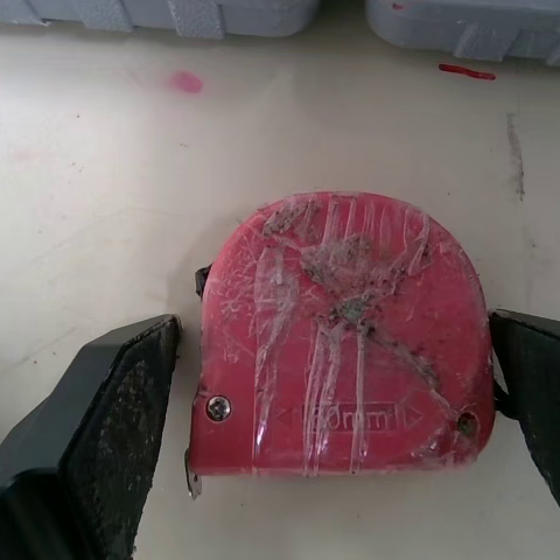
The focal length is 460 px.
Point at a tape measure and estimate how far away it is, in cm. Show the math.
Location: (344, 338)
Endpoints: (202, 334), (487, 331)
Size in the image = sqrt((487 - 202)**2 + (334 - 331)**2) = 285 px
Physical size ~ 5.4 cm
Depth = focal length * physical size / size in the image = 460 * 5.4 / 285 = 8.7 cm
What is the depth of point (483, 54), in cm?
11.8
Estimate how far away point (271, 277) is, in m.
0.088
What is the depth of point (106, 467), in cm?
6.5
